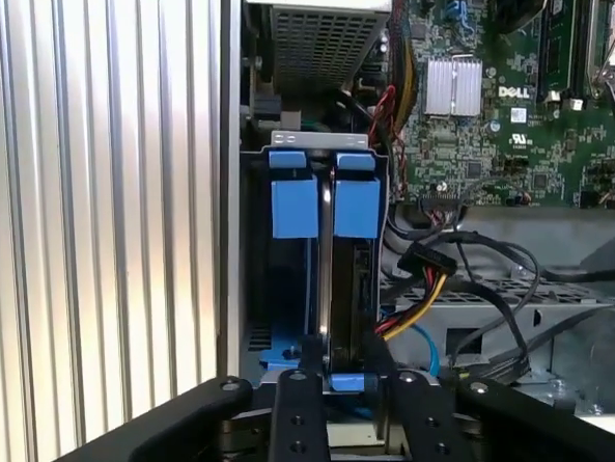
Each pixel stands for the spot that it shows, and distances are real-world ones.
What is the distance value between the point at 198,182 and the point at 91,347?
16.9cm

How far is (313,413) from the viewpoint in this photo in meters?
0.10

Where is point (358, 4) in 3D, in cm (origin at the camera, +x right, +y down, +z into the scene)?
(2.2, -9.7, 17.4)

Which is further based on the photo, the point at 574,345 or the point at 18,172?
the point at 18,172

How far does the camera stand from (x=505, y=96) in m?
0.33

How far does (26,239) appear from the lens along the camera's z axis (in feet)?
1.11

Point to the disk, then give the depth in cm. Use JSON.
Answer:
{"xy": [355, 292], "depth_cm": 19.7}

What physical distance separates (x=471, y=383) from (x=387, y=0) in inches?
6.10

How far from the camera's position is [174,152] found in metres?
0.34

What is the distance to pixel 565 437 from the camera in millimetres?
82

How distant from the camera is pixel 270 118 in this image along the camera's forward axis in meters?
0.21

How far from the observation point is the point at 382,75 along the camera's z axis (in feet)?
1.03

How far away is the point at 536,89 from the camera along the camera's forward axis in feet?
1.08

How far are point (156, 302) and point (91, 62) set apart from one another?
203 millimetres

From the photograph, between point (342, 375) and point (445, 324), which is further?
point (445, 324)

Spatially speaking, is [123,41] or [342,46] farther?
[123,41]

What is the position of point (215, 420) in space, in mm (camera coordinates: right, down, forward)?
(-23, 48, 102)

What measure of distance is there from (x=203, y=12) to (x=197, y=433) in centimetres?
33.3
